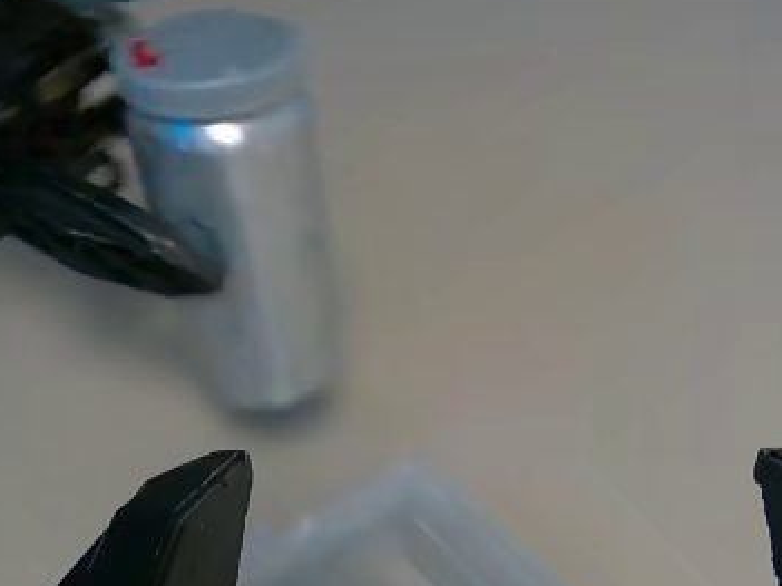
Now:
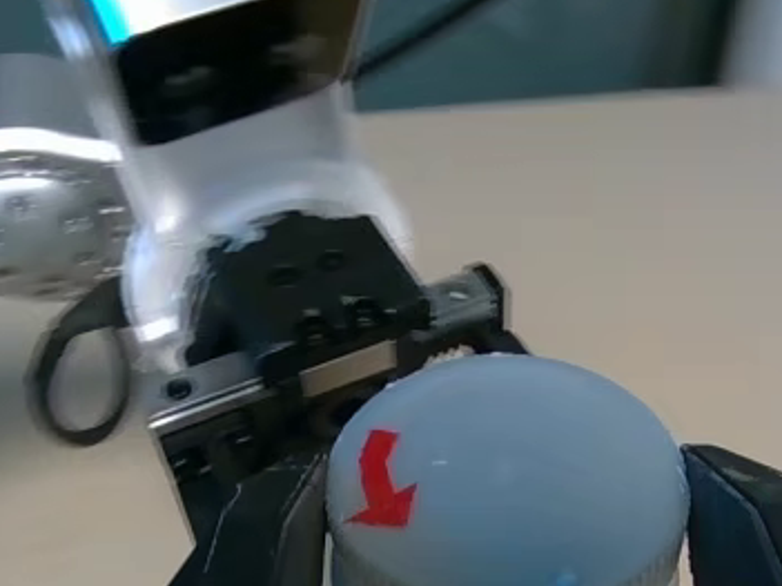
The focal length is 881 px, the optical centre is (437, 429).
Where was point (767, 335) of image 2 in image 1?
[505, 157]
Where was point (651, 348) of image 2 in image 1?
[404, 190]
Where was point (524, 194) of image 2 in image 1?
hidden
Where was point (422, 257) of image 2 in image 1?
hidden
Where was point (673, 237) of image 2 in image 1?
[410, 92]
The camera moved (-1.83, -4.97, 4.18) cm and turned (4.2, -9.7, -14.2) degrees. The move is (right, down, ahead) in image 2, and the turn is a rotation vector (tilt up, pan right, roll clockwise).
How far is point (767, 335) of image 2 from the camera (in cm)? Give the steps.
Match in image 1: (505, 157)
Lens distortion: small
Corrected for the turn = (505, 157) rotated by (-4.2, 9.7, 14.2) degrees = (713, 262)
Shift in y = 262 − 335 = -73 px
Pixels from centre = 262 − 429 = -167 px
Depth = (focal length × move down − pixels from centre × move ahead) / shift = (881 × (-4.97) − (-167) × 4.18) / (-73) = (-4378.57 − (-698.06)) / (-73) = -3680.51 / (-73) = 50.4 cm
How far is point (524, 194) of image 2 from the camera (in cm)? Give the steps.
Match in image 1: hidden, so can't triangulate
Depth ≈ 62.3 cm
